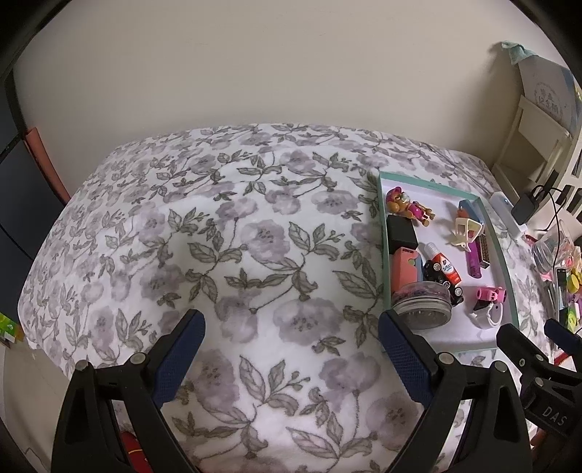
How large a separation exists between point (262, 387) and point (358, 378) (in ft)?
0.336

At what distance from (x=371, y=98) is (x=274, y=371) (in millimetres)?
597

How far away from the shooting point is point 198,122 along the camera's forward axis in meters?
0.550

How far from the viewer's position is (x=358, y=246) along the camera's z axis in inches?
11.84

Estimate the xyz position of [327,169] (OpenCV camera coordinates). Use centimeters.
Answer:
(7.0, -15.1, 39.7)

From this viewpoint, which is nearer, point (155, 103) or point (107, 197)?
point (107, 197)

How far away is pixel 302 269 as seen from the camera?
0.284m

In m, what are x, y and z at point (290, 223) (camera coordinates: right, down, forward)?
(0.001, -0.039, 0.328)

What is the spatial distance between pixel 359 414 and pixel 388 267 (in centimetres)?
17.1

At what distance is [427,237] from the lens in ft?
0.985

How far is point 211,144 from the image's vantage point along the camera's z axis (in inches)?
19.07

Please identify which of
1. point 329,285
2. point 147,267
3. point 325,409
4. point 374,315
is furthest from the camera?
point 147,267

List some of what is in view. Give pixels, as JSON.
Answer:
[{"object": "black toy car", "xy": [442, 278]}, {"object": "clear lidded jar", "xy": [422, 309]}, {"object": "teal-rimmed tray", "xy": [497, 253]}, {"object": "pink watch", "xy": [491, 294]}]

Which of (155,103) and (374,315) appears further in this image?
(155,103)

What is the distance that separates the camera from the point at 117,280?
0.921 feet

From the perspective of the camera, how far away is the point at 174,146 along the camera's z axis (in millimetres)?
505

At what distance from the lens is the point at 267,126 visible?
1.681 feet

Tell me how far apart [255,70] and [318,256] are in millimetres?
491
